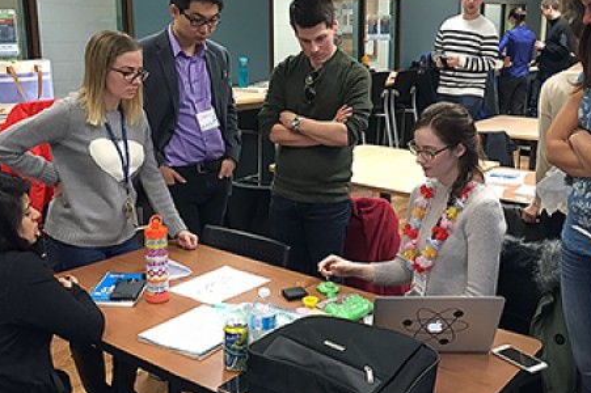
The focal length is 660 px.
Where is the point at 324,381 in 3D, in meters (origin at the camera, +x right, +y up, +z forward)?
(0.05, -0.34, 1.22)

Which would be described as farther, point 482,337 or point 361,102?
point 361,102

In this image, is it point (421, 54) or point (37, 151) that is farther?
point (421, 54)

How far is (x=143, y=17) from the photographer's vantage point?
5329 millimetres

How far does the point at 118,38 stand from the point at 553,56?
6.21 m

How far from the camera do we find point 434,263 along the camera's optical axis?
192 cm

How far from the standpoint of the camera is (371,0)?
788 cm

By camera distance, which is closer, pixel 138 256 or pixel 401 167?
pixel 138 256

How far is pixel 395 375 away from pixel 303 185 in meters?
1.38

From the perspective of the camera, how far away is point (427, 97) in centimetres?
713

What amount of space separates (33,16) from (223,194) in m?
2.59

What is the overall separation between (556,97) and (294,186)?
1.02m

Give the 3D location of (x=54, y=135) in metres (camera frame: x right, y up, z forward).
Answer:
(-0.81, 0.20, 2.23)

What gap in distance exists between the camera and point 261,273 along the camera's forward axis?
2.14m

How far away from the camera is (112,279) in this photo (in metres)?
2.07

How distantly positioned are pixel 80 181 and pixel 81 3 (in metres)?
3.45

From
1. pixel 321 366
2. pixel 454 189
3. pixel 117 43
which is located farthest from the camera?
pixel 117 43

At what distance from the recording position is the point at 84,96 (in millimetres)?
2279

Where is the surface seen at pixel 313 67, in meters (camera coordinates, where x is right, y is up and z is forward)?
(0.07, 0.51, 2.58)

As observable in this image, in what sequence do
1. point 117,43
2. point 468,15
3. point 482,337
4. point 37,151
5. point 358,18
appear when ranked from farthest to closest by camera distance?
point 358,18 > point 468,15 > point 37,151 > point 117,43 > point 482,337

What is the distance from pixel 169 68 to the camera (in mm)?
2671

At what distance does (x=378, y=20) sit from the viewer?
8046 mm

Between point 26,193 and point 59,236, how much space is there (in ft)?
1.98
